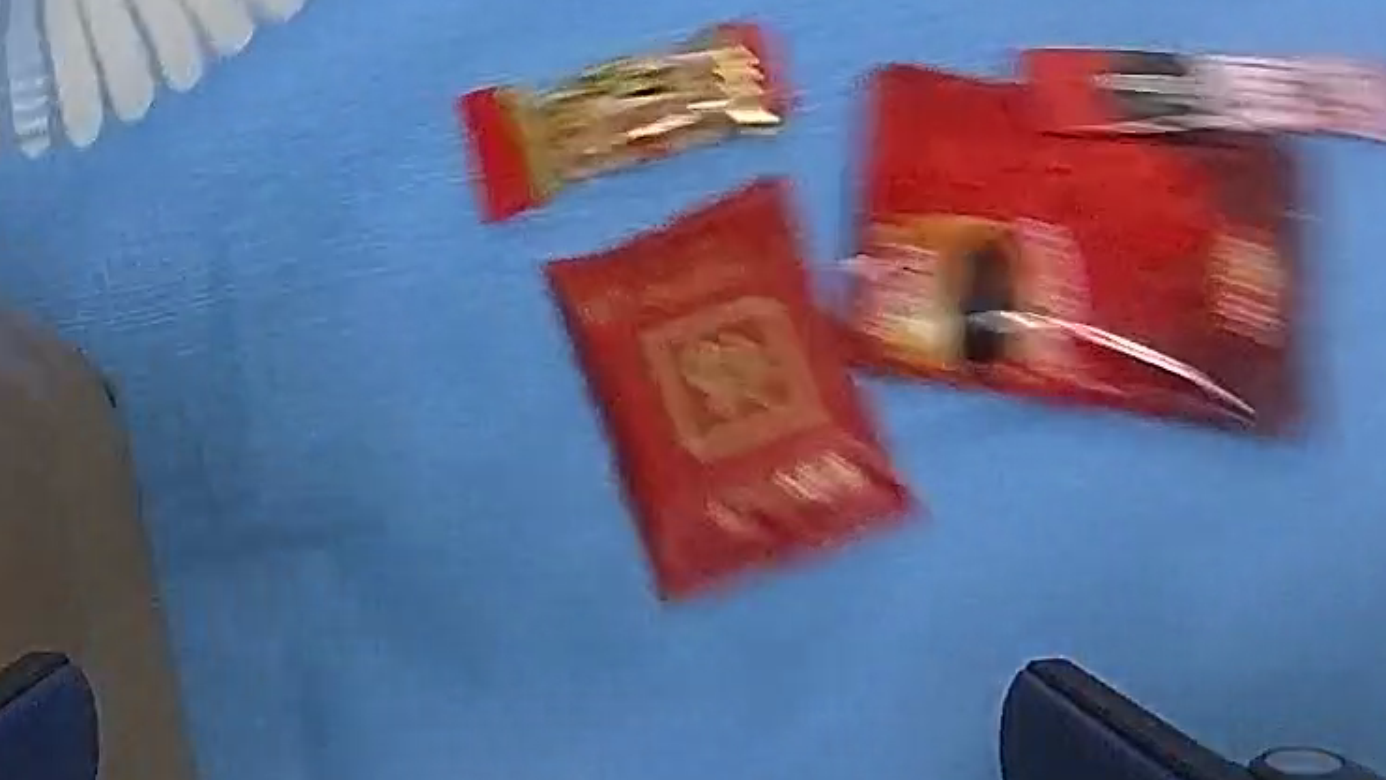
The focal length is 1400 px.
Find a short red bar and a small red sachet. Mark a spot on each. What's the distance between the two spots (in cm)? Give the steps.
Short red bar: pixel (627, 118), depth ≈ 30.9 cm
Small red sachet: pixel (730, 386), depth ≈ 28.8 cm
Gap in the image plane ≈ 6.2 cm
Depth gap = 30.9 - 28.8 = 2.1 cm
Distance = √(gap in the image plane² + depth gap²) = √(6.2² + 2.1²) = 6.5 cm
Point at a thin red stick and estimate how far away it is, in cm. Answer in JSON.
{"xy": [1226, 96], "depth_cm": 30.2}
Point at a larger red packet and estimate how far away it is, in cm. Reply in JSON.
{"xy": [1076, 264], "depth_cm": 29.0}
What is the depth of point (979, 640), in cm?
27.0
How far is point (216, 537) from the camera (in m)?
0.290
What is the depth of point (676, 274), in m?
0.297
